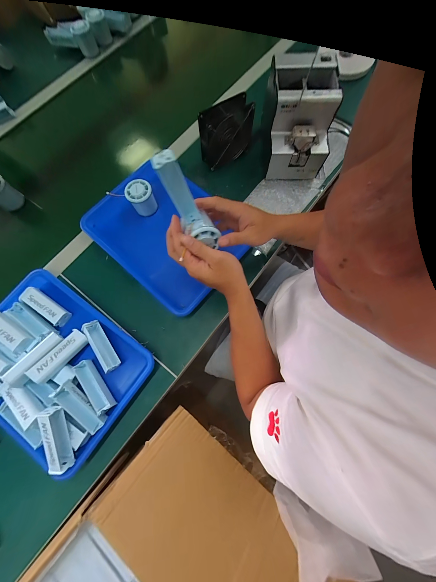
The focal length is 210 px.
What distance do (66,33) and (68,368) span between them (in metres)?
0.99

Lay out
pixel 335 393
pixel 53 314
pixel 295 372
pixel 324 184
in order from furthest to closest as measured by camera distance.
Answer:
1. pixel 324 184
2. pixel 53 314
3. pixel 295 372
4. pixel 335 393

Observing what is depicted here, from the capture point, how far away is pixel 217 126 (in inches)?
17.15

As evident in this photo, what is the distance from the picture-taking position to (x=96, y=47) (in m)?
0.64

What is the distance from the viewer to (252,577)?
0.947 ft

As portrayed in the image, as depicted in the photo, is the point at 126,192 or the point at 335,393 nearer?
the point at 335,393

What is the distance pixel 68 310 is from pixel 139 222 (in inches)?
9.97

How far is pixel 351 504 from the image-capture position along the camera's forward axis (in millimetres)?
154

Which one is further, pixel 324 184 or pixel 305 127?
pixel 324 184

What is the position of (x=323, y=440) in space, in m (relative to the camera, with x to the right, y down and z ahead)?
(0.089, 0.126, 0.179)

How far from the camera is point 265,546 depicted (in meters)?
0.31

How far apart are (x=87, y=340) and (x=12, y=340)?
12.4cm

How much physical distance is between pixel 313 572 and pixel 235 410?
79.0 centimetres

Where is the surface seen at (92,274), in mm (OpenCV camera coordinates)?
(-281, -37, 475)

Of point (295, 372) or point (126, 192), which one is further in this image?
point (126, 192)

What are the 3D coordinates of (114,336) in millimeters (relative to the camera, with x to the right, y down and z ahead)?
(-208, 92, 427)

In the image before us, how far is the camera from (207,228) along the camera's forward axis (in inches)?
12.46

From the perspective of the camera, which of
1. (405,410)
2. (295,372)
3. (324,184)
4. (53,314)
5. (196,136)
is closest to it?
(405,410)

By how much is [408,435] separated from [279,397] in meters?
0.15

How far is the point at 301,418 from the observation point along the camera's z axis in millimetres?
212

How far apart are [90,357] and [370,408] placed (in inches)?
18.07

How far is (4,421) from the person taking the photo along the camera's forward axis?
383 millimetres

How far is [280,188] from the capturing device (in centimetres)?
51.4
